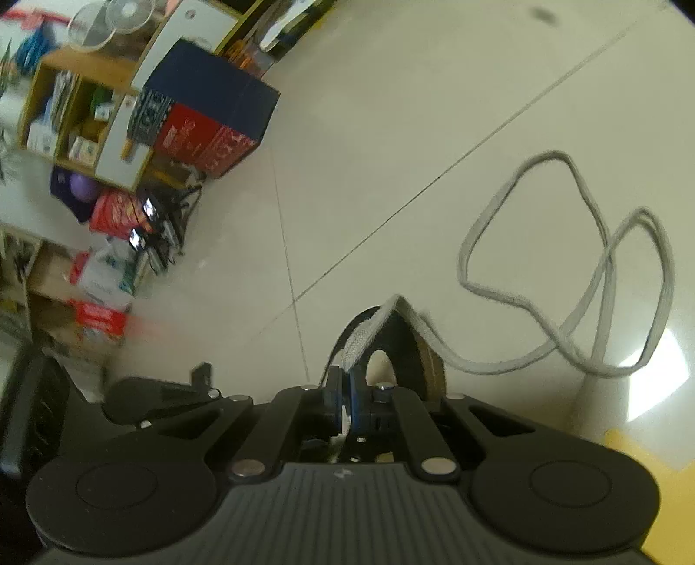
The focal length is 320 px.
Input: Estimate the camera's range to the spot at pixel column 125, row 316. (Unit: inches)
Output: approx. 61.1 inches
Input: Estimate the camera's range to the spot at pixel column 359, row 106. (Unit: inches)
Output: approx. 16.3 inches
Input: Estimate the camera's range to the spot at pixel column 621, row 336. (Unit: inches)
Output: approx. 5.6 inches
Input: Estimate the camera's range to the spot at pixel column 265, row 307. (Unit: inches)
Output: approx. 17.1 inches
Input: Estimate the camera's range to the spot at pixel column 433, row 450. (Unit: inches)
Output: approx. 2.4 inches
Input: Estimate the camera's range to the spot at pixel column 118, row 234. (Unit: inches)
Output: approx. 48.1 inches
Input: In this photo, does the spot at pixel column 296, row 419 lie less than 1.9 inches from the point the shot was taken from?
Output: nope
